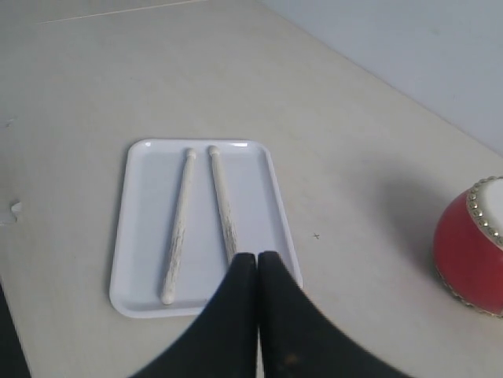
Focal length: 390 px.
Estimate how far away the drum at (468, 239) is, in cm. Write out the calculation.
Physical span ~ 12.2 cm
Endpoints: (468, 189), (468, 305)
Span in the image = 305 - 189 = 116 px
Distance from the camera = focal length * physical span / span in the image = 390 * 12.2 / 116 = 41.0 cm
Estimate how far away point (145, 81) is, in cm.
65.8
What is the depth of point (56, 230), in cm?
42.9
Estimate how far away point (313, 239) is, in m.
0.464
